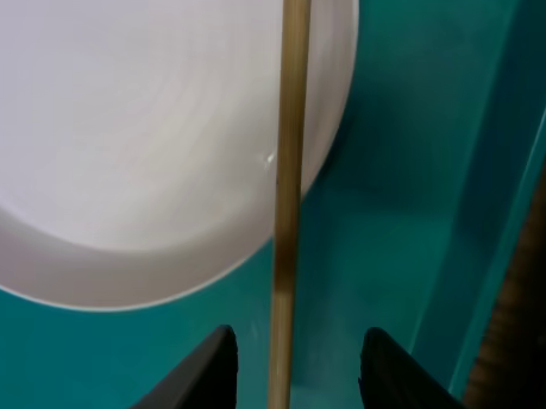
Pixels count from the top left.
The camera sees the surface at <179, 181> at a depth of 6 inches.
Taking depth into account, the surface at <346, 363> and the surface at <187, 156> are 4 inches apart.
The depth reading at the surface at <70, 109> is 6 inches.
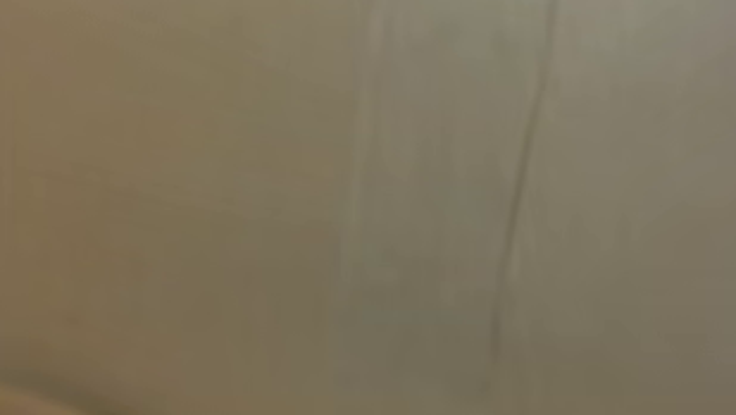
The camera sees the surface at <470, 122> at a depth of 25 inches.
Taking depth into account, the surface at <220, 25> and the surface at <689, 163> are 17 inches apart.
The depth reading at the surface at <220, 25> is 28 inches.
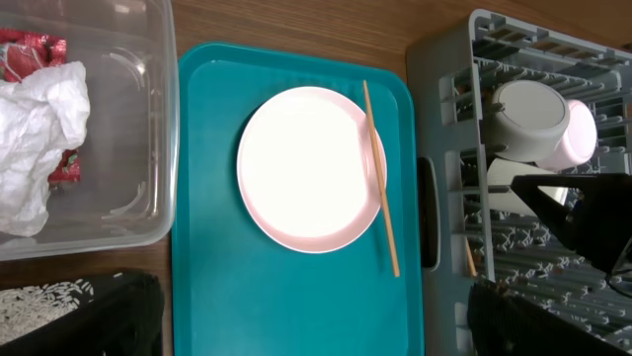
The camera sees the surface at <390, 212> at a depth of 17 inches.
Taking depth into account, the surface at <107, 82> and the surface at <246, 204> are 7 inches apart.
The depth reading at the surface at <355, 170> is 16 inches.
